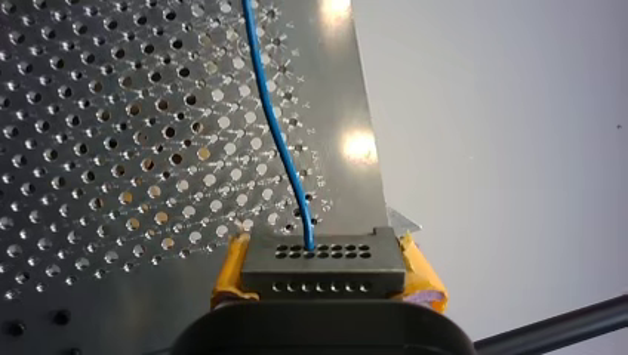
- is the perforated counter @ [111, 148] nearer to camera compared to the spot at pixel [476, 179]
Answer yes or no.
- Yes.
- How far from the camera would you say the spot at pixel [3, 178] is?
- Around 30.4 cm.
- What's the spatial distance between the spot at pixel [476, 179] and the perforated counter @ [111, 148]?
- About 30.2 cm, straight-line.
